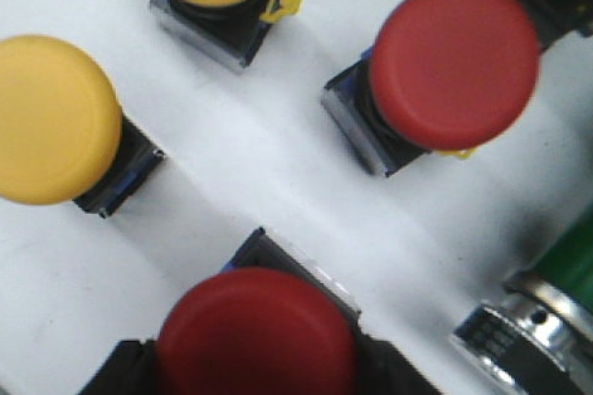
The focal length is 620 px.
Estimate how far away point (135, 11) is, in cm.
21.3
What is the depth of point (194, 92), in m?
0.215
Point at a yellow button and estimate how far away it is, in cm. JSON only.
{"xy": [35, 111], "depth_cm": 14.0}
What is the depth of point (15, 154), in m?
0.141
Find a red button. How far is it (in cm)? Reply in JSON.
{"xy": [455, 61], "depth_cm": 14.1}
